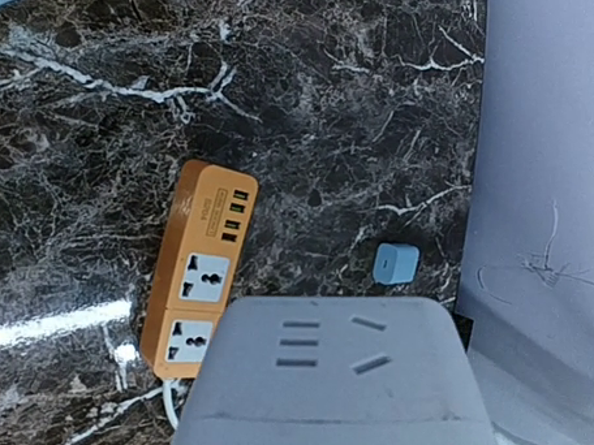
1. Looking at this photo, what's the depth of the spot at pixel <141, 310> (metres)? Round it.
about 0.32m
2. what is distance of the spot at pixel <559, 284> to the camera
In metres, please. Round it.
about 0.57m
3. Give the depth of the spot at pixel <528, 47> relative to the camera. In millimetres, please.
about 556mm
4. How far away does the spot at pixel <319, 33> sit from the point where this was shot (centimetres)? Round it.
about 36cm
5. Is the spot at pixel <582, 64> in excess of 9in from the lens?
yes
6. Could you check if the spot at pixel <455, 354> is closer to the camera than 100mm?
yes
